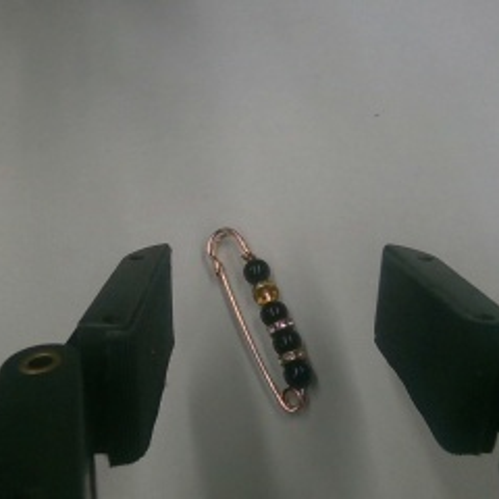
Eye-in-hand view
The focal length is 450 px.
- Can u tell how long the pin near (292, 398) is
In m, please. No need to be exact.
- It measures roughly 0.06 m.
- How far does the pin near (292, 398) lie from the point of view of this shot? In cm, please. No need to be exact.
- About 12 cm from the camera.
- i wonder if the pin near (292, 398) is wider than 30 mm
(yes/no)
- No
